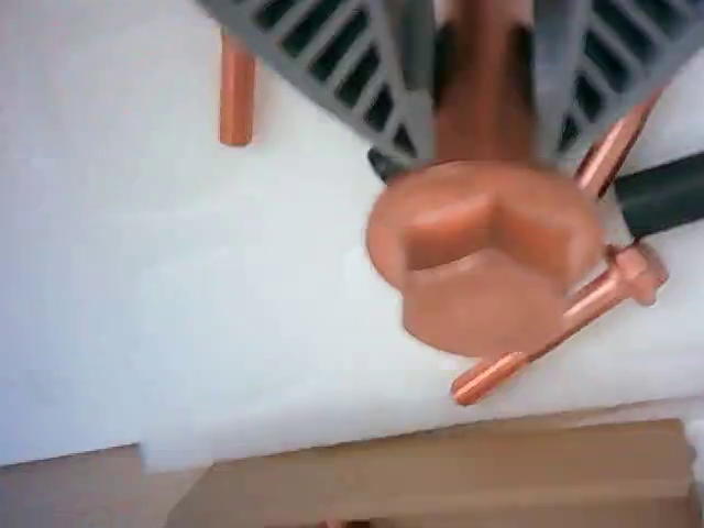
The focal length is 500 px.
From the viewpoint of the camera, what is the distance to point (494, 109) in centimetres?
7.5

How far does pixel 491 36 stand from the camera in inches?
3.37

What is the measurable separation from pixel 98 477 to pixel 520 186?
244 mm

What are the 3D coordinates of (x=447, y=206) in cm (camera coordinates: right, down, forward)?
(1.5, -0.7, 7.2)

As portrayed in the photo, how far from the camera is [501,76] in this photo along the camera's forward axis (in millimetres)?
79

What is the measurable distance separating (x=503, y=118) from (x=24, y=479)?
26.2cm

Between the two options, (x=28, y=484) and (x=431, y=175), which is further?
(x=28, y=484)

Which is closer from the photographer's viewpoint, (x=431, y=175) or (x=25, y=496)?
(x=431, y=175)

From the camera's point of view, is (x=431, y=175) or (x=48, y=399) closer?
(x=431, y=175)

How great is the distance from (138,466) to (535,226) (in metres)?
0.232

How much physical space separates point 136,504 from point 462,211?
0.766ft

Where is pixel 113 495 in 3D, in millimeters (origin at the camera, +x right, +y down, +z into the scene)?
(-106, 111, 235)

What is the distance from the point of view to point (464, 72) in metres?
0.082

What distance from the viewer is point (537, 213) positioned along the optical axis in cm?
7.1

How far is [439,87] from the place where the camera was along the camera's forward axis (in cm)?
8.3

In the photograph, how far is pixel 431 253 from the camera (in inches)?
2.85

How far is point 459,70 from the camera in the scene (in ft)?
0.272
